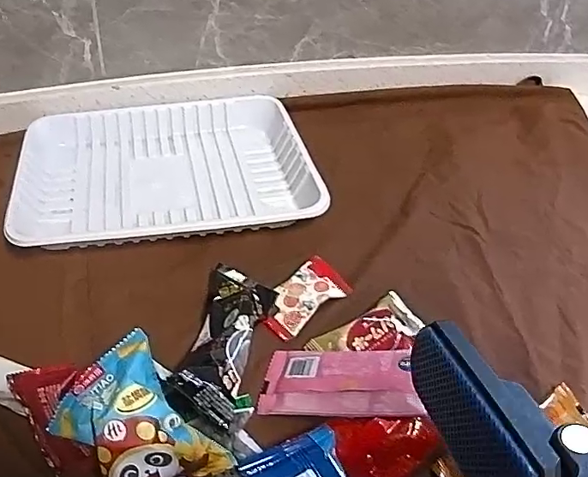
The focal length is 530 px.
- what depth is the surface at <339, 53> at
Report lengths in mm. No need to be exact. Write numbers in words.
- Six hundred forty-five millimetres
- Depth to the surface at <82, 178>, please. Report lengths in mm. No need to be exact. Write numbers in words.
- Five hundred forty-four millimetres
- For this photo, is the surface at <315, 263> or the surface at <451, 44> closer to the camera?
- The surface at <315, 263>
